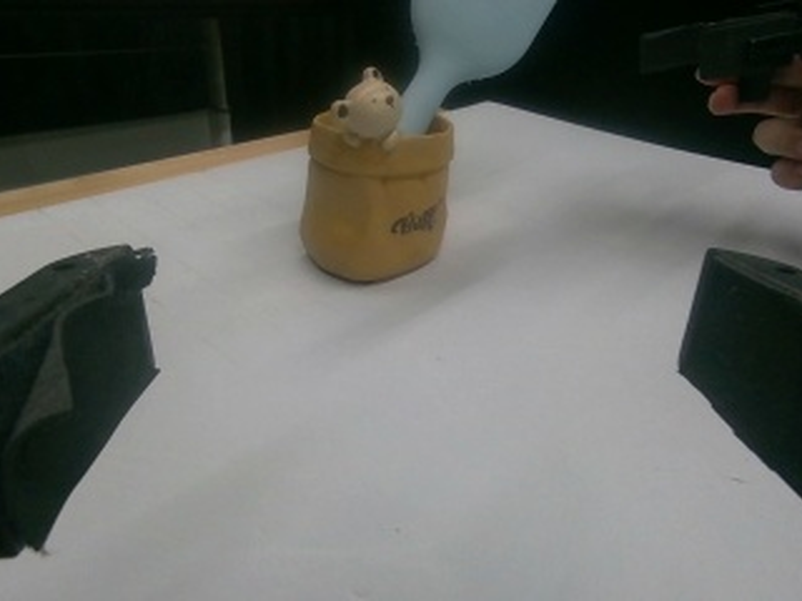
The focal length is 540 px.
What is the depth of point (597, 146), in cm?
54.4
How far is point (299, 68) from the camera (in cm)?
207.3
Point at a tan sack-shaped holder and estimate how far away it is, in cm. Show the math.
Location: (374, 206)
Endpoints: (306, 190), (444, 203)
Size in pixels = √((444 - 306)² + (203 - 190)²) = 139 px
Real size ≈ 7.3 cm
Depth = focal length × real size / size in pixels = 540 × 7.3 / 139 = 28.4 cm
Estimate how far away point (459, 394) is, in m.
0.221
